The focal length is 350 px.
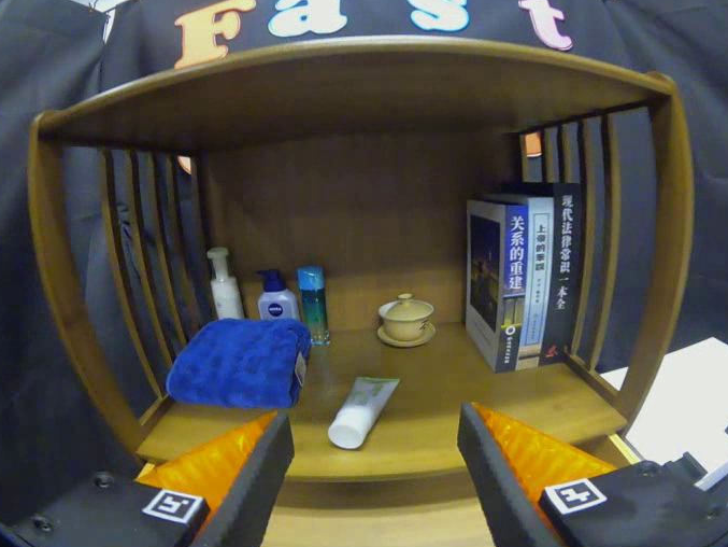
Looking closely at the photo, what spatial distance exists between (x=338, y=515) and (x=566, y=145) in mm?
620

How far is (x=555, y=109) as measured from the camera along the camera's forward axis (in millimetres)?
340

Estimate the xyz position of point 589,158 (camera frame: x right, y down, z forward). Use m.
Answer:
(0.279, -0.164, 0.350)

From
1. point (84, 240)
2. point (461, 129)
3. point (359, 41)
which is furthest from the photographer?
point (84, 240)

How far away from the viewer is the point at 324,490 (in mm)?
371

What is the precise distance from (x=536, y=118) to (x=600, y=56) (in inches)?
32.40

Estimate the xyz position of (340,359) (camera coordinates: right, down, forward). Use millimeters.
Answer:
(-37, 152, 533)

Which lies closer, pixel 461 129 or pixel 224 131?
pixel 224 131

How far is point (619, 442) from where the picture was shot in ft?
0.878

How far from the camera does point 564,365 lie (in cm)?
42.7

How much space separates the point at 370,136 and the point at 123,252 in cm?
42.9

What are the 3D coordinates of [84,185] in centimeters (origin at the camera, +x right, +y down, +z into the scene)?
(-91.4, -32.8, 84.3)

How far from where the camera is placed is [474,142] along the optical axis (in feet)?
1.803

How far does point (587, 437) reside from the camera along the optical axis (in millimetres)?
280

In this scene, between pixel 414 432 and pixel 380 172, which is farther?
pixel 380 172

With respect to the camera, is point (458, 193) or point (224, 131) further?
point (458, 193)

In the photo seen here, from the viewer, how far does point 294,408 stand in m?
0.406

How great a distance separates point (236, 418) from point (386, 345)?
28.0 cm

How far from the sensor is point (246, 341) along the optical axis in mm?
481

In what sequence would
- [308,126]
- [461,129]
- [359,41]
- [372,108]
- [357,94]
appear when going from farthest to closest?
1. [461,129]
2. [308,126]
3. [372,108]
4. [357,94]
5. [359,41]

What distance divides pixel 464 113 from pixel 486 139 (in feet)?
0.512

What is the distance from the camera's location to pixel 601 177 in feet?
1.148

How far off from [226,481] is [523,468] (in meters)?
0.092
